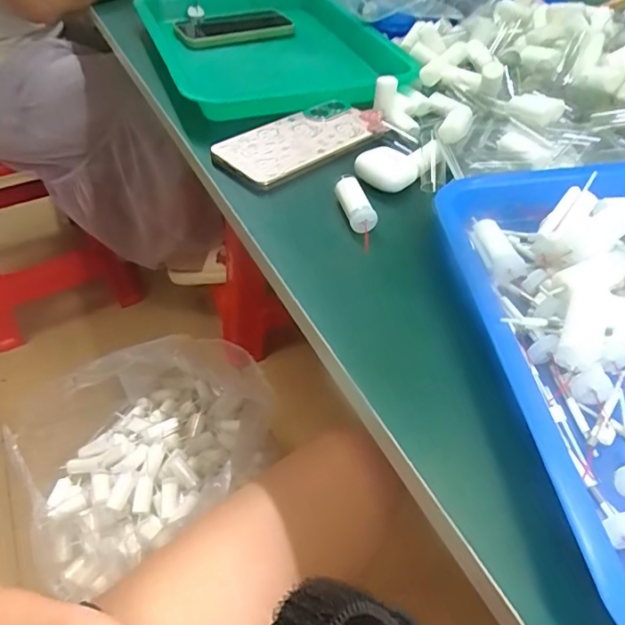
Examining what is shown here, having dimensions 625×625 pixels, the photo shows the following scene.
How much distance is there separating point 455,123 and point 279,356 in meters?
0.853

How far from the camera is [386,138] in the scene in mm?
508

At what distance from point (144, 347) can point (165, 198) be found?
17.76 inches

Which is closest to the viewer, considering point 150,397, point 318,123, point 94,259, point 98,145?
point 318,123

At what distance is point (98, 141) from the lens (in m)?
0.905

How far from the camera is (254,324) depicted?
3.938 ft

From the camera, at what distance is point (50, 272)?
1162mm

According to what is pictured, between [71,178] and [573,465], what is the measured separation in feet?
3.187

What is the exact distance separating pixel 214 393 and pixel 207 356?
12.4cm

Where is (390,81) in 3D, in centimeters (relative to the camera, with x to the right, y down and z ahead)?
(7.8, -23.1, 51.4)

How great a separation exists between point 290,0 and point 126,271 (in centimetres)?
70.0

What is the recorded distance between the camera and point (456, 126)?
451 mm

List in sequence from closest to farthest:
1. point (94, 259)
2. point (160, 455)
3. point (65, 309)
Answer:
point (160, 455) → point (94, 259) → point (65, 309)

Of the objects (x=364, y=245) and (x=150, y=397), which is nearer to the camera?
(x=364, y=245)

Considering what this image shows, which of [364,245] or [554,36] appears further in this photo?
[554,36]

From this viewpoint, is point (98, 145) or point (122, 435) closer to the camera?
point (122, 435)

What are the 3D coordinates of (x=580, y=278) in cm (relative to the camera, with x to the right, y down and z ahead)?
(16.6, -2.1, 32.0)

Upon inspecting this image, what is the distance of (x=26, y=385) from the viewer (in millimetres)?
1120

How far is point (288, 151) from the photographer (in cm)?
46.2

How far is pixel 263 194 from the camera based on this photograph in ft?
1.405

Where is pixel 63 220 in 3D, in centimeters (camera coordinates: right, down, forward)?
(-71.6, -26.5, 147.9)

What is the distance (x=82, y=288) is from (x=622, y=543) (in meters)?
1.259

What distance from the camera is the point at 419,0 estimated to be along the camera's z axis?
60.8 cm
